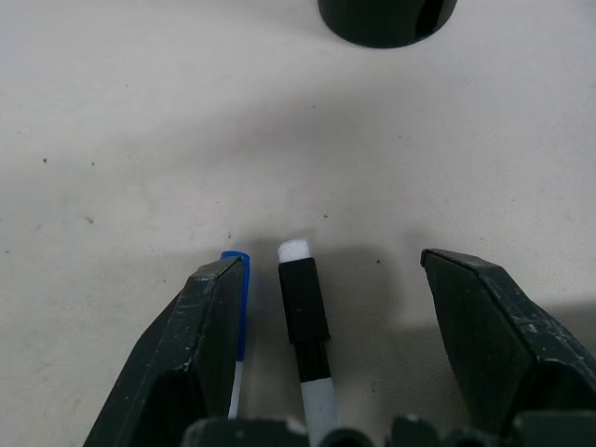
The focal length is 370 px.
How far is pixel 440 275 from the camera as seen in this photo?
0.299ft

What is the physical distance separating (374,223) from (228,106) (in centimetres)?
7.3

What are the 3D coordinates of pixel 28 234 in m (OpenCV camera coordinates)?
(-0.093, 0.003, 0.126)

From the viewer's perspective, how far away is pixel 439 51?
0.481 ft

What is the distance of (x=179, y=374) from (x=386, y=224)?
0.260 feet

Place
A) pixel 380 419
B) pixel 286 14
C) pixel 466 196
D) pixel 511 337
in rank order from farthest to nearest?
pixel 286 14 > pixel 466 196 > pixel 380 419 > pixel 511 337

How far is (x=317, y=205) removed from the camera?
0.402ft

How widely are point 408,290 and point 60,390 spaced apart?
10.4 cm

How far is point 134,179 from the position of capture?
13.1cm

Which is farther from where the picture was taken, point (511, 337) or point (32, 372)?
point (32, 372)

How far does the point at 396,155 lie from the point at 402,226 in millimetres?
27

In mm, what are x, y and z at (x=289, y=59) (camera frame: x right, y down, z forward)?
(-4, -69, 151)

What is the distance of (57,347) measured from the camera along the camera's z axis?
109 mm

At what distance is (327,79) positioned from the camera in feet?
0.475

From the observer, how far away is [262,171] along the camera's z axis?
129mm

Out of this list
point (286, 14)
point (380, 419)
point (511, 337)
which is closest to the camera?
point (511, 337)

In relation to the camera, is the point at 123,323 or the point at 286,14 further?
the point at 286,14

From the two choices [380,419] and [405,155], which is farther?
[405,155]

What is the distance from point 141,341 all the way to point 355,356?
6.0 centimetres

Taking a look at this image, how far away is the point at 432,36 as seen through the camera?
150 mm

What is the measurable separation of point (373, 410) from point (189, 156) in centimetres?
10.2

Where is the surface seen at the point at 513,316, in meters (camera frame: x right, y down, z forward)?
(0.040, 0.017, 0.067)

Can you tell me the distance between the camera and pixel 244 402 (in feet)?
0.331
